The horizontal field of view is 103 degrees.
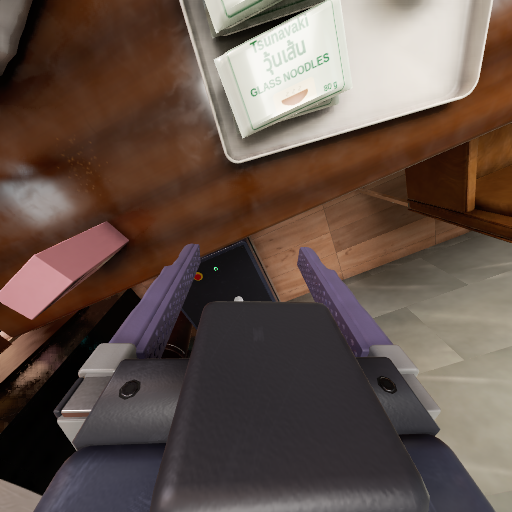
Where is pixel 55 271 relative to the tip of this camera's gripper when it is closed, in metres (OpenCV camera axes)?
(-0.234, 0.020, 0.073)

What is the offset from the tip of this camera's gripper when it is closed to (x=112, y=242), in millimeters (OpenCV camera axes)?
(-234, -21, 169)

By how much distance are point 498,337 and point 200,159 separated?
119.0cm

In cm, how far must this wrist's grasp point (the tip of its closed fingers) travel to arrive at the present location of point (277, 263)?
112.2

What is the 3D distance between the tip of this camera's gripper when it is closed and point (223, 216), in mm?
216

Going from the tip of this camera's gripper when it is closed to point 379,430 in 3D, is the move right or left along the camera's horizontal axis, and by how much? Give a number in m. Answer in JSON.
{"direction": "right", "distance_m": 0.021}

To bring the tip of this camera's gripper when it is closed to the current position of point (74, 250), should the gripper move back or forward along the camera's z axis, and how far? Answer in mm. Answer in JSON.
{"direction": "forward", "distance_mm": 107}

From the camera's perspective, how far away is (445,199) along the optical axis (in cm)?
60.7

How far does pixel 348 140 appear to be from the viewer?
0.32 metres

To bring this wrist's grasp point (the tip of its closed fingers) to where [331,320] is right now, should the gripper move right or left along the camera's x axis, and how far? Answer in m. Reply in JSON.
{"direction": "right", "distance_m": 0.022}

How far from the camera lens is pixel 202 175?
0.33m

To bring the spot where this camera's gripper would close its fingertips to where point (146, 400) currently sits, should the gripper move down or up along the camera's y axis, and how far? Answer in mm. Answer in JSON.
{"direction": "down", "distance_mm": 36}

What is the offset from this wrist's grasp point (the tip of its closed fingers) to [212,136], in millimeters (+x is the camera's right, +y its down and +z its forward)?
(-62, -182, 142)

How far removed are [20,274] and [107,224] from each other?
0.14m

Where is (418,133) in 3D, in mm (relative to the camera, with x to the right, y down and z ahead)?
(260, -196, 325)

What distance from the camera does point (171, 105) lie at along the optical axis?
291mm

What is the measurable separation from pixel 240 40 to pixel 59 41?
229 mm

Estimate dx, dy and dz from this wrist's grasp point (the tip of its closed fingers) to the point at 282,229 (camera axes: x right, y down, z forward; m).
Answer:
(0.160, -0.154, 1.016)

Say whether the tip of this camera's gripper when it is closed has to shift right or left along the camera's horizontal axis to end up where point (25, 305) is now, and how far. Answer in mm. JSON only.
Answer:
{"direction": "left", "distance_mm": 290}

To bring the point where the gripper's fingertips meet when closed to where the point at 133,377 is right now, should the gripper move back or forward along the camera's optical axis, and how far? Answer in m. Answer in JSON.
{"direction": "back", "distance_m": 0.115}
